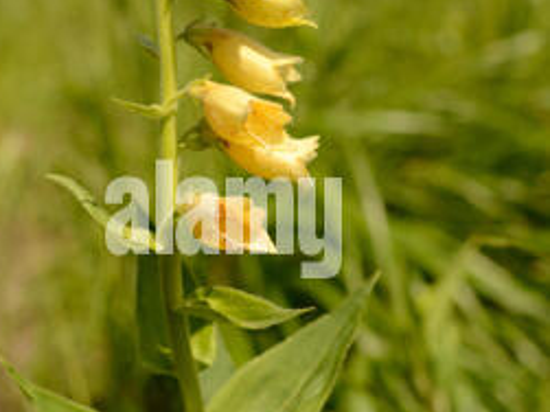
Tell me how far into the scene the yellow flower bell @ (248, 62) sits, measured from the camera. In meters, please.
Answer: ~0.443 metres
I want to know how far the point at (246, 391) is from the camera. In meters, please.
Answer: ~0.499 metres
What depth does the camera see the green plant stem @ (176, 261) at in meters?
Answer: ~0.451 metres
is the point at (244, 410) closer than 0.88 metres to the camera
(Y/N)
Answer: Y
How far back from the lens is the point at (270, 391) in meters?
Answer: ~0.495 metres
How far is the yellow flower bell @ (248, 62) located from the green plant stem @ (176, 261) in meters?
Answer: ~0.068 metres
